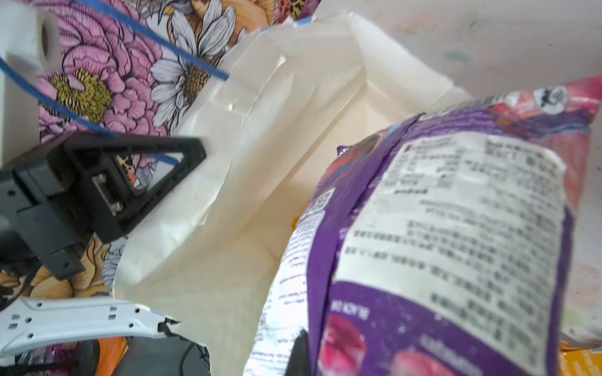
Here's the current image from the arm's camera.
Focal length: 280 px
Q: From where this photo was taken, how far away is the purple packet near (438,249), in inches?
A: Depth: 2.6 inches.
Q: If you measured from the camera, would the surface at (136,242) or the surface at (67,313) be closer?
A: The surface at (136,242), I think.
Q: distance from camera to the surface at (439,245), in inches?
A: 2.6 inches from the camera.
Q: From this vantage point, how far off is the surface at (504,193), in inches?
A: 2.8 inches, roughly.
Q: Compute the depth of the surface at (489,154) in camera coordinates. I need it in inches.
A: The surface at (489,154) sits about 3.0 inches away.
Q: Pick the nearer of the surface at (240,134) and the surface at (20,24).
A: Going with the surface at (20,24).
